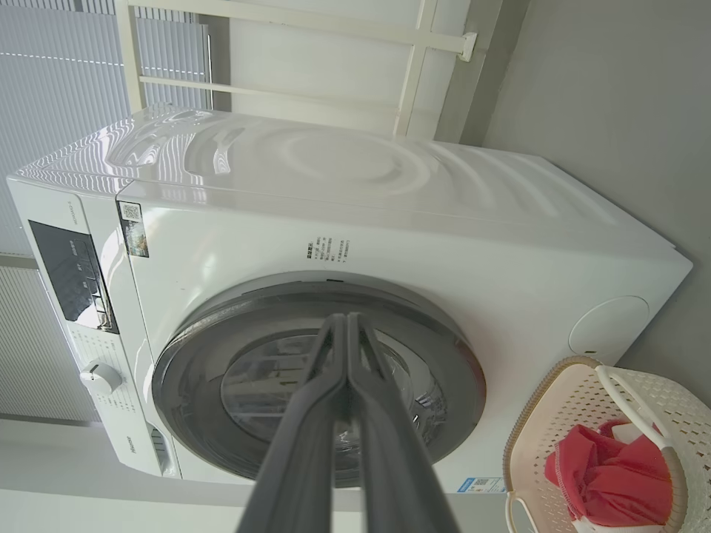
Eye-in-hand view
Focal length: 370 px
> Find the distance between the spot at <683, 514> and the camera. Give it in mm. Digits only.
297
> Determine whether the spot at <549, 255> is positioned farther from the camera than the spot at <512, 330>. Reply YES or NO.
NO
> please estimate depth for the spot at <218, 410>
Give it in mm. Digits only.
522
> What is the distance between the camera and the spot at <140, 244>, in mm? Digits only.
402
